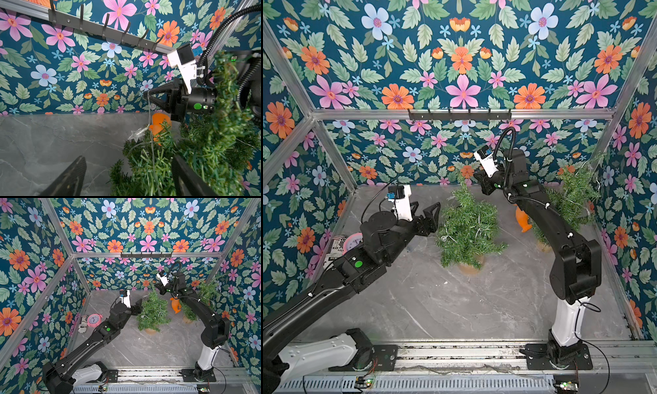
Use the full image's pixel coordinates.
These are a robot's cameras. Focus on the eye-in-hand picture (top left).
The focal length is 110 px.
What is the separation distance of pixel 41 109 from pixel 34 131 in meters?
0.114

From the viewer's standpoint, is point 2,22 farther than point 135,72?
No

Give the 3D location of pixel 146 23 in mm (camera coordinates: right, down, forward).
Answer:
(67, -288, 450)

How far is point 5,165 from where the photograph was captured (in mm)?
338

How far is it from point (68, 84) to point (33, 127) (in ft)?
0.706

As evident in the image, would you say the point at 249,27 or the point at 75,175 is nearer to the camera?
the point at 75,175

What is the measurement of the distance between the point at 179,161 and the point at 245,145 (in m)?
0.391

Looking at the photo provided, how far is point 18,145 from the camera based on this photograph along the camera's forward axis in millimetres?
390

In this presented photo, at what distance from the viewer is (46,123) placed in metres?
0.487

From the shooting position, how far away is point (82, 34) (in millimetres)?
409

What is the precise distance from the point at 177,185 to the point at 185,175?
0.72 inches

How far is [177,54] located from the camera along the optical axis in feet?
0.721

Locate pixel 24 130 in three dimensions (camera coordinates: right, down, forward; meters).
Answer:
(-0.421, 0.122, 0.433)

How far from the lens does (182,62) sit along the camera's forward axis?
22.7cm

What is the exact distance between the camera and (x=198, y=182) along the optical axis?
6.6cm

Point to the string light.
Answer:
(149, 115)

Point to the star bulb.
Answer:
(136, 134)

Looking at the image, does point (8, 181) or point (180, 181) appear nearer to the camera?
point (180, 181)

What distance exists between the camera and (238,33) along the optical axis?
1.859ft
